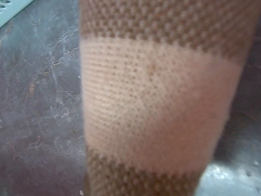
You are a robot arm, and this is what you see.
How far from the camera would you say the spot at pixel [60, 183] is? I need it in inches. 8.7 in
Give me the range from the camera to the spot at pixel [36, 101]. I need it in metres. 0.224 m
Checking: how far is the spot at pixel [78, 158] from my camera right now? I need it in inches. 7.5 in
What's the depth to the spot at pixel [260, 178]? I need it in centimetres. 9.0 cm
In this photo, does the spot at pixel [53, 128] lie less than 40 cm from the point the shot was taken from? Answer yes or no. Yes
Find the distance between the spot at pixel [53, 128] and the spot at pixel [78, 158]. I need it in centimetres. 6.0 cm
